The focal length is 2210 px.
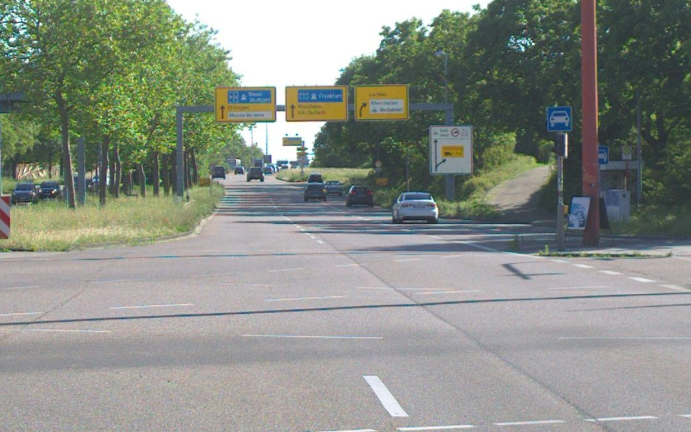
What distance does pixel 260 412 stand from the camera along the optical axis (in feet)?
50.0

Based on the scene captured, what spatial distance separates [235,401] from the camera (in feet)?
52.2

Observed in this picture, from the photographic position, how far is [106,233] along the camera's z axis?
179 ft

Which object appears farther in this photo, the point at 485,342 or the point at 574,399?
the point at 485,342

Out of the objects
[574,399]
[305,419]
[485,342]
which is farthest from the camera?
[485,342]

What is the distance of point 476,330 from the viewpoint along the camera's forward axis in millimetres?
23538

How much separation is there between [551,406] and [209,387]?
2800mm

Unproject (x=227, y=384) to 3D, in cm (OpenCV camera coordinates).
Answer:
(-93, 131, 1726)

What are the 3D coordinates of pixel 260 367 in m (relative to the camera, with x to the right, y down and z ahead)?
(-0.73, 1.28, 18.89)

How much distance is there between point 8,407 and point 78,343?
5.88m

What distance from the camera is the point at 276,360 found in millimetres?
19687

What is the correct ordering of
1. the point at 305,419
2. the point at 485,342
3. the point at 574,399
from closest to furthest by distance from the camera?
1. the point at 305,419
2. the point at 574,399
3. the point at 485,342

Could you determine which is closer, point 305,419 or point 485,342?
point 305,419

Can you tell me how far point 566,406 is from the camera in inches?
622

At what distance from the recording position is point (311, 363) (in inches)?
756

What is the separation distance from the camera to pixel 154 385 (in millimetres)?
17106

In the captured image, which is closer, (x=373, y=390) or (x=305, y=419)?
(x=305, y=419)

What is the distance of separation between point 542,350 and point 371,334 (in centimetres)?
246

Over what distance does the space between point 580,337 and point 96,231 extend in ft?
108

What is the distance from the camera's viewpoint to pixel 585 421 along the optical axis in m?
14.9

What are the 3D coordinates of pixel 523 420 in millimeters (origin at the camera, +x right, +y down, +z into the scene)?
(1194, 1359, 14869)

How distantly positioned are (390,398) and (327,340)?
5.88 m

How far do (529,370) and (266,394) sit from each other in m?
2.98
